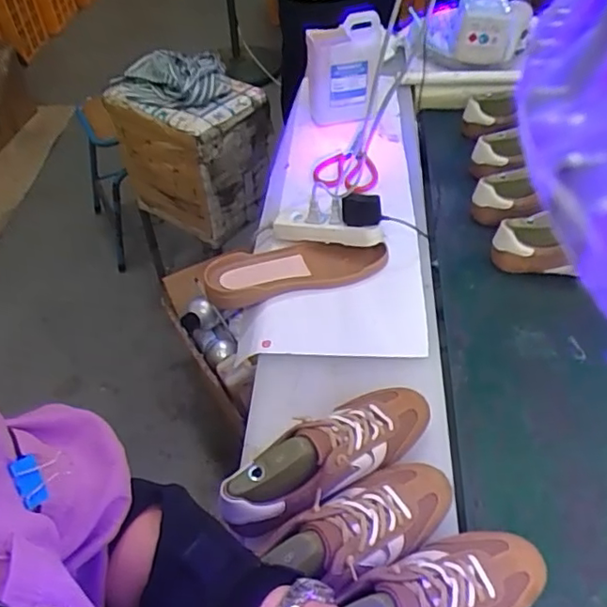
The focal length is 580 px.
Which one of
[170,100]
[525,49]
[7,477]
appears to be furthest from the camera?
[170,100]

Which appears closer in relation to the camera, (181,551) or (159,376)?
(181,551)

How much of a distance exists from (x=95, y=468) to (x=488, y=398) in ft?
1.826

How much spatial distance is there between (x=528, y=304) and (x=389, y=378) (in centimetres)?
28.3

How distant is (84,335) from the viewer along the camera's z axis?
2033 millimetres

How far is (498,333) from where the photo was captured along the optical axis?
84.1cm

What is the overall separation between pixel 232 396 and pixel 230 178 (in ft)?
1.952

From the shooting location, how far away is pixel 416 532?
0.575m

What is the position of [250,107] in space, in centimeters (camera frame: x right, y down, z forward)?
(-13.8, -51.0, 150.8)

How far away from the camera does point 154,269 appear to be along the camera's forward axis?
205.9cm

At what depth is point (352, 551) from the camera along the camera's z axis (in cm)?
52.3

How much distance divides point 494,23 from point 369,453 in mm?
977

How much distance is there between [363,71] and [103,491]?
0.950 meters

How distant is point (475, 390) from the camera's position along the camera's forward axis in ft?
2.579

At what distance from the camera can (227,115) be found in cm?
146.5

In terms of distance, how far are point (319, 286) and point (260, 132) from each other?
2.817 feet

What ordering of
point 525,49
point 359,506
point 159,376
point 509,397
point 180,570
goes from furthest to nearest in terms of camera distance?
point 159,376, point 525,49, point 509,397, point 359,506, point 180,570

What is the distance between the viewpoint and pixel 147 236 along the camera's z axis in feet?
6.740

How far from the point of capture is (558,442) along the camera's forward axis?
2.414 ft

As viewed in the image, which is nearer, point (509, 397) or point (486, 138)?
point (509, 397)

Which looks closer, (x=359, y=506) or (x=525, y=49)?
(x=359, y=506)

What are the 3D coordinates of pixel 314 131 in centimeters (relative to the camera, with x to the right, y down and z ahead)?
(2.2, -34.5, 115.8)

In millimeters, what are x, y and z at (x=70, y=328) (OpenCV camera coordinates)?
(-839, 90, 2088)
